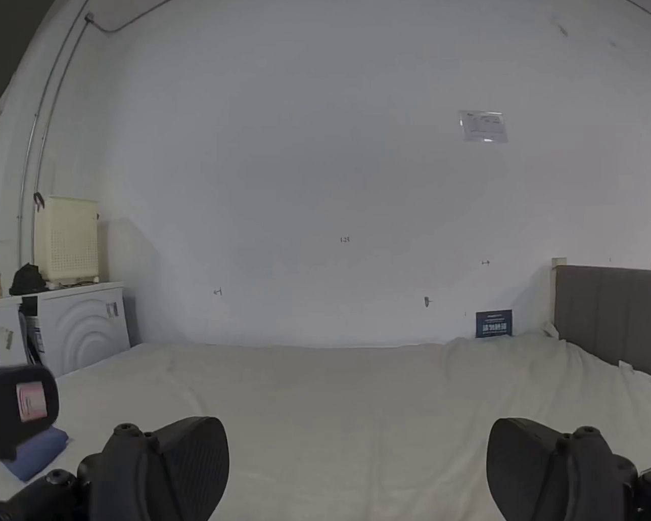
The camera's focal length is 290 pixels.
Estimate the distance between the camera and the spot at pixel (344, 457).
[A] 0.07 m [B] 0.13 m [C] 0.44 m [D] 0.24 m
[C]
At what distance from the camera does the spot at pixel (128, 273) appear?
[A] 1.51 m [B] 2.89 m
[A]
how far away is the spot at pixel (298, 288) from the camera in this shot
[A] 1.28 m [B] 4.74 m [C] 2.46 m [D] 0.66 m
[A]
The spot at pixel (291, 346) is how far from the camera?
[A] 1.20 m [B] 0.28 m [C] 2.49 m [D] 0.58 m
[A]
Which one is closer to the lens, the spot at pixel (330, 252) or the spot at pixel (118, 191), in this image?
[A] the spot at pixel (118, 191) [B] the spot at pixel (330, 252)
[B]
What's the depth of the spot at pixel (537, 291) in this frame?
[A] 1.05 m [B] 1.82 m [C] 3.14 m
[A]
